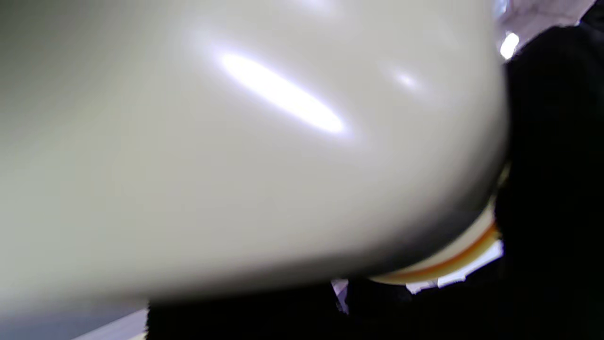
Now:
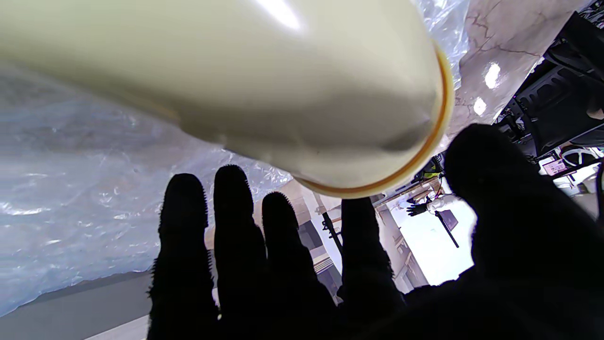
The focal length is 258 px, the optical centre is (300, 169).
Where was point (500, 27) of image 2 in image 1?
out of view
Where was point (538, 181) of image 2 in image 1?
on the gripper
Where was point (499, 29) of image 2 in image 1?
out of view
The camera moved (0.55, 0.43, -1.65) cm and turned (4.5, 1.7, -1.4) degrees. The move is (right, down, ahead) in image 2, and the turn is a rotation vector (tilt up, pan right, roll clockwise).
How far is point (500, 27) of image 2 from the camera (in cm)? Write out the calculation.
Match in image 1: out of view, so can't triangulate
Depth by eye ~ 22.0 cm
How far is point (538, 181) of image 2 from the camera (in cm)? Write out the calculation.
Match in image 1: it moves with the camera, so can't triangulate
Depth by eye ~ 6.2 cm
